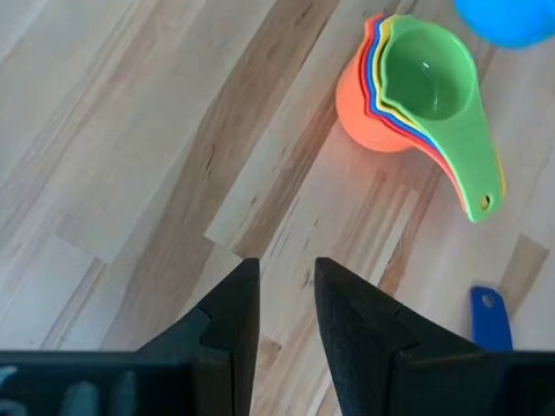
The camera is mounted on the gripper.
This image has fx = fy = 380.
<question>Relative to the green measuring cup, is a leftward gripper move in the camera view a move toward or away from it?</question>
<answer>away from</answer>
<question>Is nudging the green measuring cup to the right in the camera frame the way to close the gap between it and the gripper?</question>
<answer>no</answer>
